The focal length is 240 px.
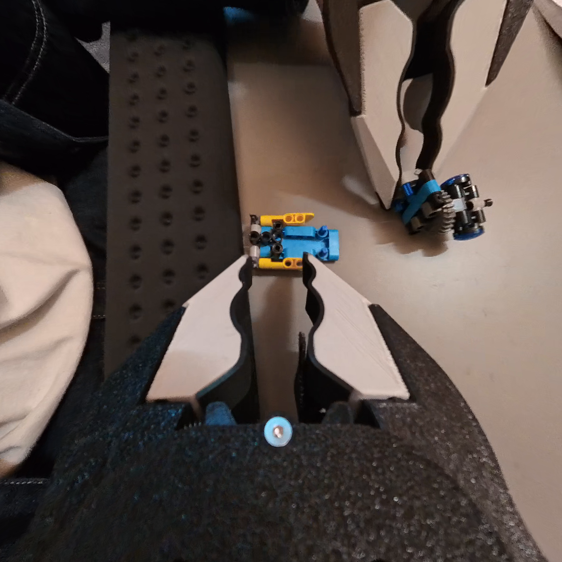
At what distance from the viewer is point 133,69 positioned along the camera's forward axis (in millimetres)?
193

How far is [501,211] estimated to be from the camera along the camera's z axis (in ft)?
0.56

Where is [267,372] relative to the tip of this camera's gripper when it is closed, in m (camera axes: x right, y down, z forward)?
(-0.008, 0.079, 0.013)

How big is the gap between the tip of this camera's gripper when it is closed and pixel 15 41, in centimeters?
26.9

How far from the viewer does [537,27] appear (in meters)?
0.19

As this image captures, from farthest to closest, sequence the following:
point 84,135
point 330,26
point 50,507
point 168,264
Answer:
point 84,135 → point 168,264 → point 330,26 → point 50,507

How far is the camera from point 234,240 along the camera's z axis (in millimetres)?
173

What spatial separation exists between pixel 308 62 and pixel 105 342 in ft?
0.91

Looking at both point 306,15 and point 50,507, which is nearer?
point 50,507

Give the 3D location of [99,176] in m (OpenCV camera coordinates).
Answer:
(-0.190, -0.110, 0.247)

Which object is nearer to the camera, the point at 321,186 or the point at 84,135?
the point at 321,186

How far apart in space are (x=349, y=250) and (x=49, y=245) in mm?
262

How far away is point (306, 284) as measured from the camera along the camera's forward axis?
13.0cm

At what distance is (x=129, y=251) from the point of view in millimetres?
167

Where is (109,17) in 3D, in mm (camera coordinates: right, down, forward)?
(-143, -220, 197)

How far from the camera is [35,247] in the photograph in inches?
8.13

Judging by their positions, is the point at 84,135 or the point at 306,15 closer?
the point at 306,15

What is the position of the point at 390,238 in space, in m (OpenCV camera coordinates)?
(0.081, -0.031, 0.175)

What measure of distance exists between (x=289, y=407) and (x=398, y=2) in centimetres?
23.5

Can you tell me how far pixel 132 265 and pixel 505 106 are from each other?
307mm

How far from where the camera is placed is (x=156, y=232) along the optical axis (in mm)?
168

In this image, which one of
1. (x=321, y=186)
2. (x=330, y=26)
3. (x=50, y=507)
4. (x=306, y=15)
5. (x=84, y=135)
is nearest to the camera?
(x=50, y=507)

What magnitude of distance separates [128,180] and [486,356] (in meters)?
0.28

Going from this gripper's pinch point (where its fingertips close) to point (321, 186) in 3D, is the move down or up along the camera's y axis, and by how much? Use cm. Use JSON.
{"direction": "up", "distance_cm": 5.9}

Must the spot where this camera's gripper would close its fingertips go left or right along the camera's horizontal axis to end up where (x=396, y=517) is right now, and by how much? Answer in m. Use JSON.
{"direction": "right", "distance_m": 0.020}

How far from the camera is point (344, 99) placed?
0.649 feet

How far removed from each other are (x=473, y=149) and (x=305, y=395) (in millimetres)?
223
